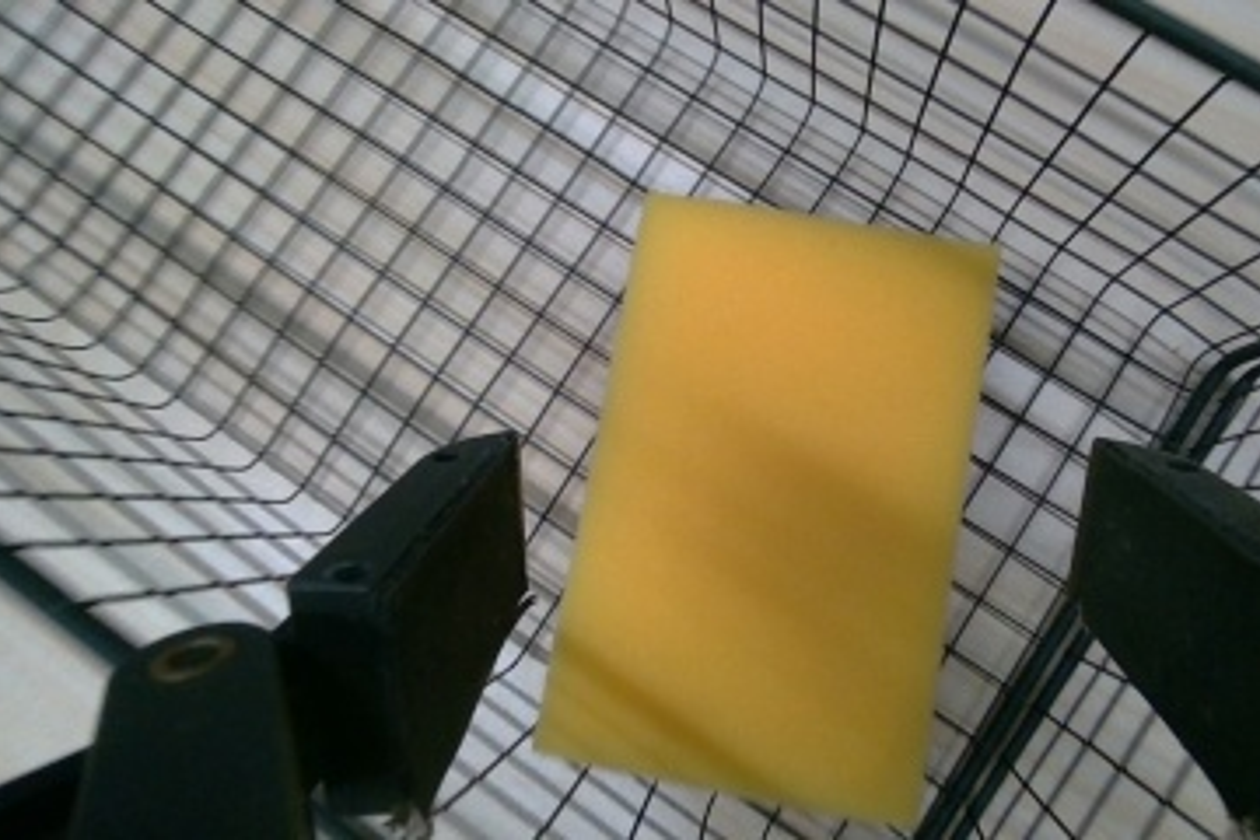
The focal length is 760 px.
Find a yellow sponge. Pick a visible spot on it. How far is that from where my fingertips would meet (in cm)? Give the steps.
Where the fingertips would meet: at (782, 478), depth ≈ 11.2 cm
Yellow sponge: at (754, 614), depth ≈ 12.9 cm
Ahead = object depth - fingertip depth = 12.9 - 11.2 = 1.7 cm
Right of the fingertips ≈ -0.3 cm
Down from the fingertips ≈ 2.4 cm
Straight-line distance = √(ahead² + right² + down²) = √(1.7² + (-0.3)² + 2.4²) = 3.0 cm
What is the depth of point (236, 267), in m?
0.19
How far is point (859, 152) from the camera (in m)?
0.18
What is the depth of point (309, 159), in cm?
19.0
